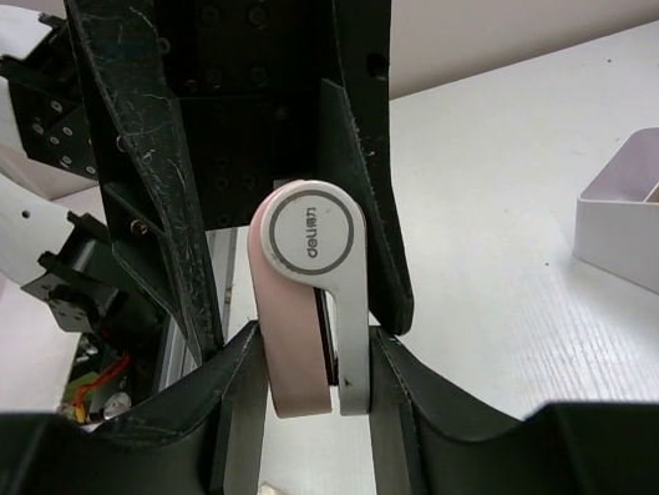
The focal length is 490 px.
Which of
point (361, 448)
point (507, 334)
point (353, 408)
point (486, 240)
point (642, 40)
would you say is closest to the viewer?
point (353, 408)

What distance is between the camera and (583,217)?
38.5 centimetres

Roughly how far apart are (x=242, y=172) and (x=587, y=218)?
309 millimetres

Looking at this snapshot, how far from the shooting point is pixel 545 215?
0.47 m

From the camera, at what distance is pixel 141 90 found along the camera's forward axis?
124 mm

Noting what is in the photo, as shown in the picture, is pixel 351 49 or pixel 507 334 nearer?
pixel 351 49

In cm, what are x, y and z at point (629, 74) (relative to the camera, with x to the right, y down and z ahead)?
(33.4, -19.3, 55.6)

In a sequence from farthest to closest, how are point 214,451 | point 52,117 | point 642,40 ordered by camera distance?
point 642,40, point 52,117, point 214,451

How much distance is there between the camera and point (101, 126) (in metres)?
0.15

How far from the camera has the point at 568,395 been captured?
35.7cm

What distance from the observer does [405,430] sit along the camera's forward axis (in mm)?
77

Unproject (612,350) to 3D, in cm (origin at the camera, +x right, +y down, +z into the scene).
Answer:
(21.3, 7.8, 36.9)

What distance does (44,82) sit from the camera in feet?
0.79

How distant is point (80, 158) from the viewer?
10.16 inches

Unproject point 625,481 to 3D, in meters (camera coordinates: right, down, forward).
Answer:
(0.019, 0.015, 0.031)

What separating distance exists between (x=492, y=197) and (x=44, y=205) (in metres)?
0.41

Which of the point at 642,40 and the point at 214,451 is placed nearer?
the point at 214,451

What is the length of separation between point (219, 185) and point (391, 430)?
0.11 m

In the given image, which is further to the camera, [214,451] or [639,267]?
[639,267]

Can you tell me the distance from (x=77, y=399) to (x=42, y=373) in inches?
3.83

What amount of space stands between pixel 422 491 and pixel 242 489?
0.154 ft

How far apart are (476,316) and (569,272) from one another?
8.8cm

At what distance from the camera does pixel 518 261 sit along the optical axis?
1.454 feet
